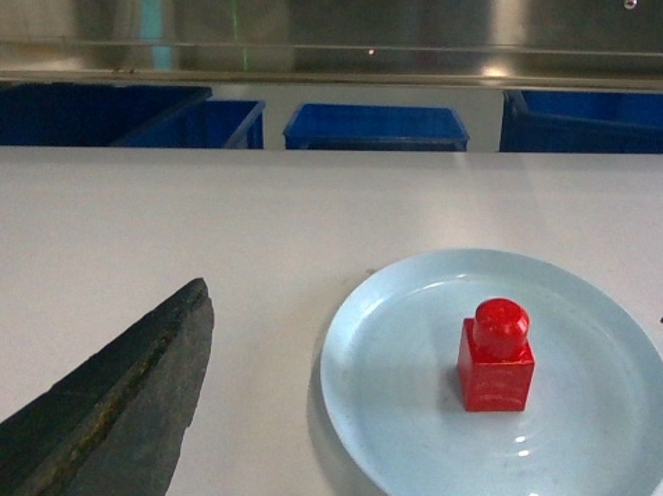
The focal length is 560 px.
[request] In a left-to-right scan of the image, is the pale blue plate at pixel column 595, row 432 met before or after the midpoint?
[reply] after
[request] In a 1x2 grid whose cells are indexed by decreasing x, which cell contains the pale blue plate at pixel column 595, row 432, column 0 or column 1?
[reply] column 0
